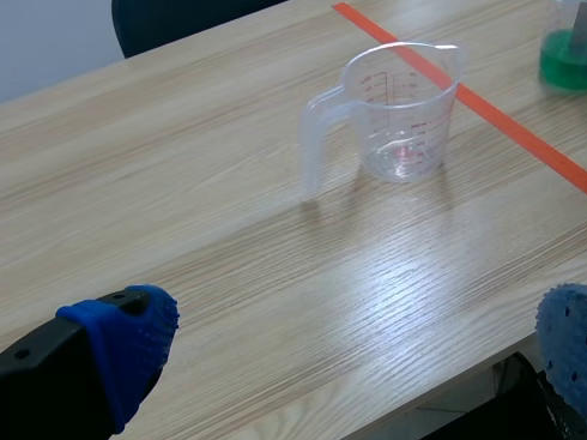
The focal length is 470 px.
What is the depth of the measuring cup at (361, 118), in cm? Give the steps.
True size ≈ 11.5 cm
Endpoints: (301, 127), (451, 105)
Size in pixels = sqrt((451 - 301)^2 + (127 - 105)^2) = 152 px
Depth = focal length * true size / size in pixels = 470 * 11.5 / 152 = 35.6 cm
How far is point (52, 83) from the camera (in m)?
0.845
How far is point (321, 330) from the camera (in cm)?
33.2
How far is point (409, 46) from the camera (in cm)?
38.1
